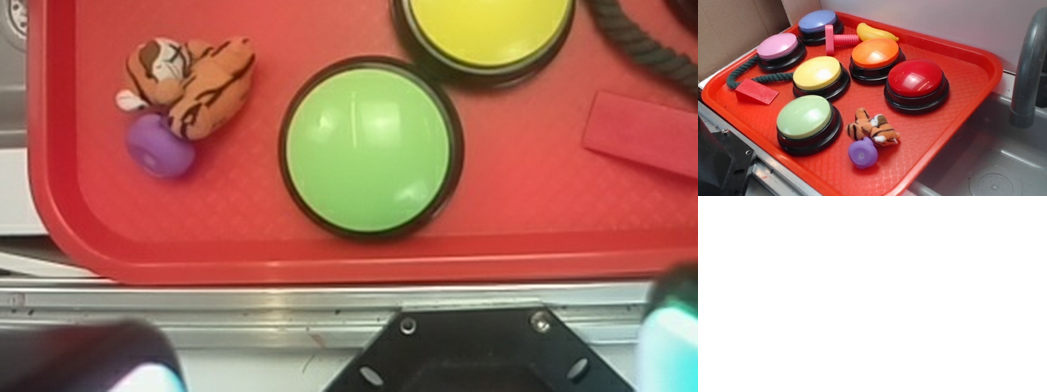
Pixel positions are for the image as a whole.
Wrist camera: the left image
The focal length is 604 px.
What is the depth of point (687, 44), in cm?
29.3
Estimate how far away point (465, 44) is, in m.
0.263
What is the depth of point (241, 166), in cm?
28.9
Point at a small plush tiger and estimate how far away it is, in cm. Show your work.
Pixel: (197, 77)
Edges: (196, 140), (228, 41)
Size in the image = √((228 − 196)² + (140 − 41)²) = 104 px
Physical size ≈ 4.6 cm
Depth = focal length × physical size / size in the image = 604 × 4.6 / 104 = 26.7 cm
